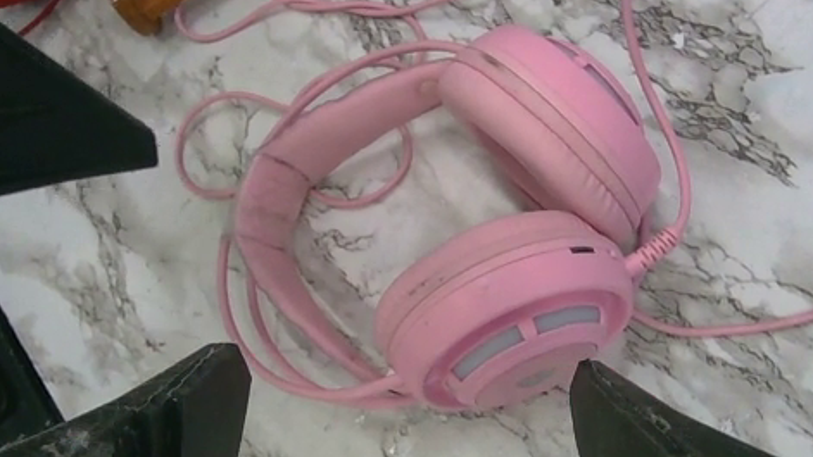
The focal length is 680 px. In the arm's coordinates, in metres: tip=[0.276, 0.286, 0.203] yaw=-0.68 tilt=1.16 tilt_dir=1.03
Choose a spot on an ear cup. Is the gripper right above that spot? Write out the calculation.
Ear cup: pixel (556, 121)
Where the gripper would land: (537, 429)
Gap right in the picture: about 0.029 m
Gap up in the picture: about 0.104 m
Picture right, in the arm's axes = (cos(yaw), sin(yaw)) = (cos(-0.68), sin(-0.68)) = (0.778, -0.629)
Picture up, in the arm's axes = (-sin(yaw), cos(yaw)) = (0.629, 0.778)
Move = gap right * picture right + gap up * picture up = 0.029 * (0.778, -0.629) + 0.104 * (0.629, 0.778) = (0.088, 0.063) m
New position = tip + move = (0.276, 0.286) + (0.088, 0.063) = (0.364, 0.349) m
Distance to move = sqrt(0.088^2 + 0.063^2) = 0.108 m
Lined up (within 0.02 m)? 0.108 >= 0.02, so no
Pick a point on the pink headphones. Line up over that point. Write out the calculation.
Pink headphones: pixel (487, 326)
Where the gripper would land: (537, 429)
Gap right in the picture: about 0.000 m
Gap up in the picture: about 0.031 m
Picture right, in the arm's axes = (cos(yaw), sin(yaw)) = (cos(-0.68), sin(-0.68)) = (0.778, -0.629)
Picture up, in the arm's axes = (-sin(yaw), cos(yaw)) = (0.629, 0.778)
Move = gap right * picture right + gap up * picture up = 0.000 * (0.778, -0.629) + 0.031 * (0.629, 0.778) = (0.019, 0.024) m
New position = tip + move = (0.276, 0.286) + (0.019, 0.024) = (0.295, 0.310) m
Distance to move = sqrt(0.019^2 + 0.024^2) = 0.031 m
Lined up before moving (within 0.02 m)? 0.031 >= 0.02, so no
